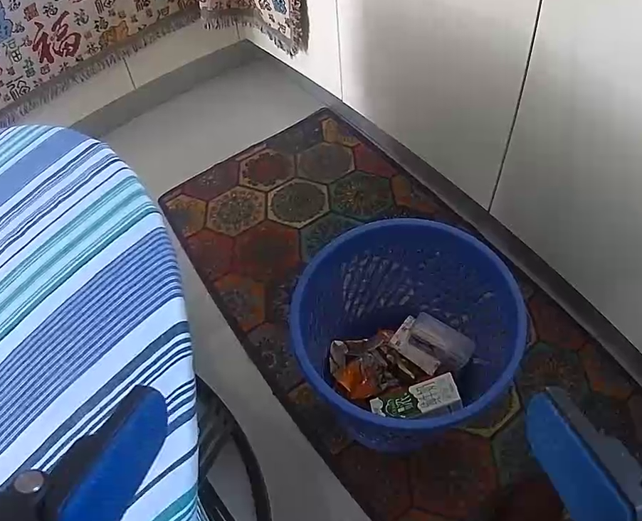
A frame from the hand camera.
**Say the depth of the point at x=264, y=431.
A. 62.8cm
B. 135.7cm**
A

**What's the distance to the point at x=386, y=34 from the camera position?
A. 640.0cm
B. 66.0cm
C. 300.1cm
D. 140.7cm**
B

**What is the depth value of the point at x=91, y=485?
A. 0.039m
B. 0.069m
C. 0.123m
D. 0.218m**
B

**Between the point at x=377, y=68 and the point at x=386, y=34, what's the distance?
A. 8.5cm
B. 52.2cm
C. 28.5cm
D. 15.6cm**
A

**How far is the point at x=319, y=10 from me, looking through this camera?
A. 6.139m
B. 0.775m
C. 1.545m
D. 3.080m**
B

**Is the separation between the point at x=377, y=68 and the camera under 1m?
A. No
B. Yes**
B

